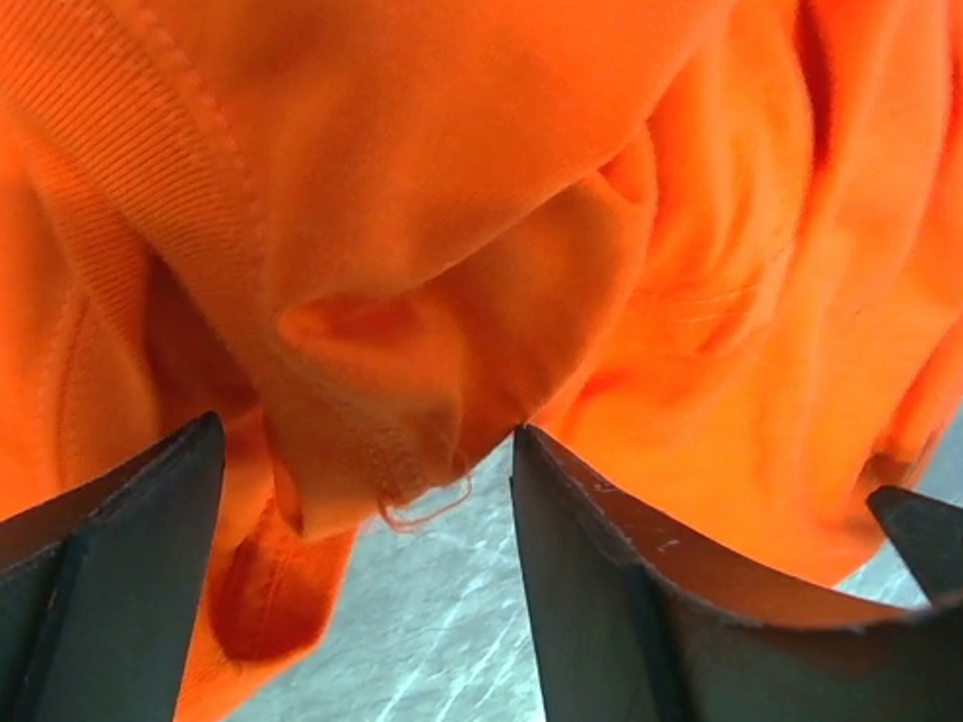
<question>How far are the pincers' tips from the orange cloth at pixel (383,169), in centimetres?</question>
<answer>7</answer>
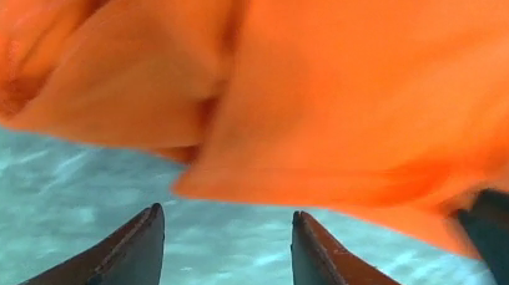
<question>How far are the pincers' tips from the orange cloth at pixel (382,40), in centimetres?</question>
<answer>9</answer>
